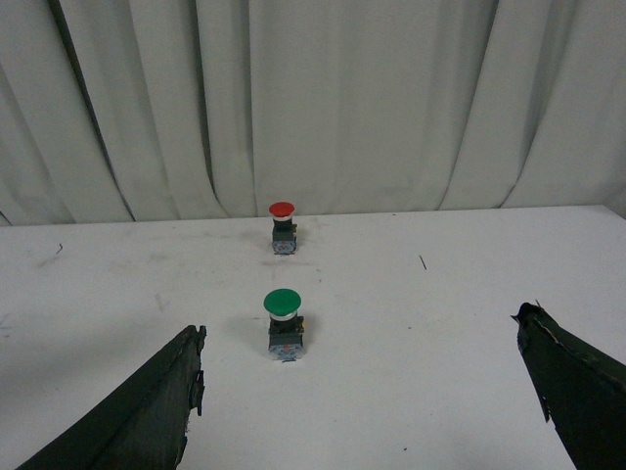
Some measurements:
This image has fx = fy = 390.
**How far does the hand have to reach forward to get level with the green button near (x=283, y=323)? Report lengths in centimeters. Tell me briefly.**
Close to 23.2 cm.

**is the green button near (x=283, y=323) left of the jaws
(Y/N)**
Y.

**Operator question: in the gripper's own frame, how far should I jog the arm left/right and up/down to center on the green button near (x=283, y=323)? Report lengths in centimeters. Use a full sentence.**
The gripper should go 4.0 cm to the left and 20.9 cm down.

